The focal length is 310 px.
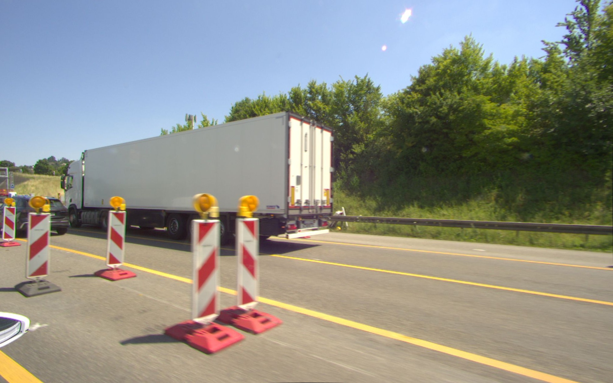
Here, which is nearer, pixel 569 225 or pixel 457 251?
pixel 457 251

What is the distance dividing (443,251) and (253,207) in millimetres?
6056

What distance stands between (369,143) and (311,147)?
58.5 ft

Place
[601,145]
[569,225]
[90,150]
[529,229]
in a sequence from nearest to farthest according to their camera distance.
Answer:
1. [569,225]
2. [529,229]
3. [601,145]
4. [90,150]

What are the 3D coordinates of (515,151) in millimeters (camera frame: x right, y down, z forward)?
(11818, -2474, 17724)

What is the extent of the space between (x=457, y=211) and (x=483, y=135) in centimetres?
471

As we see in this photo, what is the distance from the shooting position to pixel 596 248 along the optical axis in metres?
10.2

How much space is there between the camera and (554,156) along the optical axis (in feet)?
54.4

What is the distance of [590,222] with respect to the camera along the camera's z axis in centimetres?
1279

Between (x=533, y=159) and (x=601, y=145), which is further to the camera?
(x=533, y=159)

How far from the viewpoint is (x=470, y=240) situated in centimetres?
1239

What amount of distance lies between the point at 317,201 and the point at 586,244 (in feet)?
30.8

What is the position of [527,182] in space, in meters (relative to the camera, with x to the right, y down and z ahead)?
(11.55, -0.74, 16.42)

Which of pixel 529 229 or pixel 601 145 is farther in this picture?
pixel 601 145

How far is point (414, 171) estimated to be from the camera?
2130 centimetres

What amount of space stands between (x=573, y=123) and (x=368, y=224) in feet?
42.2

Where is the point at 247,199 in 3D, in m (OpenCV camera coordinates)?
(-1.88, 0.06, 9.92)

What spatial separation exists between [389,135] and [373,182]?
151 inches

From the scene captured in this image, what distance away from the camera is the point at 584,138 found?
1550 cm

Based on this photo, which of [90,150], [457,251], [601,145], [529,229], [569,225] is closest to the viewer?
[457,251]

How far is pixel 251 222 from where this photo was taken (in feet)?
13.1

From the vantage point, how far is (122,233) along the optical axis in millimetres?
6441

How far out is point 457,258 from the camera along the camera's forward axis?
852cm
